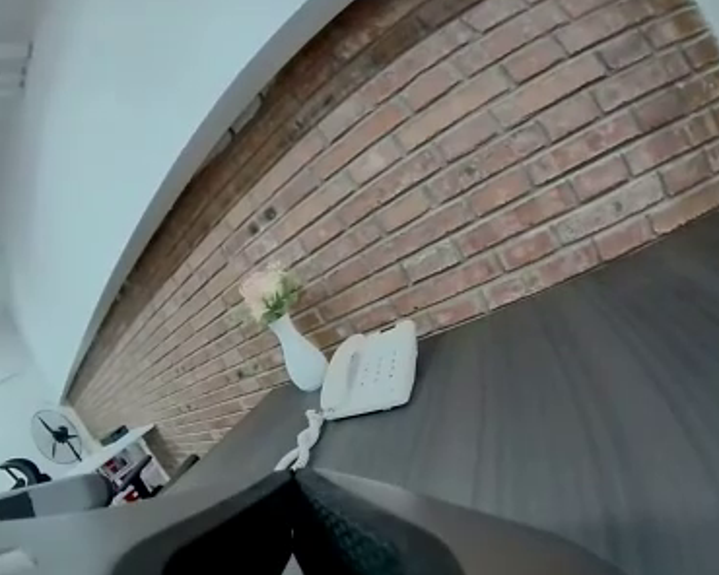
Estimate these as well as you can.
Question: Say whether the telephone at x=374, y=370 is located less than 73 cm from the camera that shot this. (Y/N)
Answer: Y

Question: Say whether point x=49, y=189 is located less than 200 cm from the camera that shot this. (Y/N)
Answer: Y

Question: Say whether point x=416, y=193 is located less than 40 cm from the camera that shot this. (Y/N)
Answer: N

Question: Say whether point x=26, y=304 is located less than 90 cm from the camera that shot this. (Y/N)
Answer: N

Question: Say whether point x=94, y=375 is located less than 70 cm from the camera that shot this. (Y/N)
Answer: N

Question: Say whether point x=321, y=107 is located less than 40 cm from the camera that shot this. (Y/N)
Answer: N

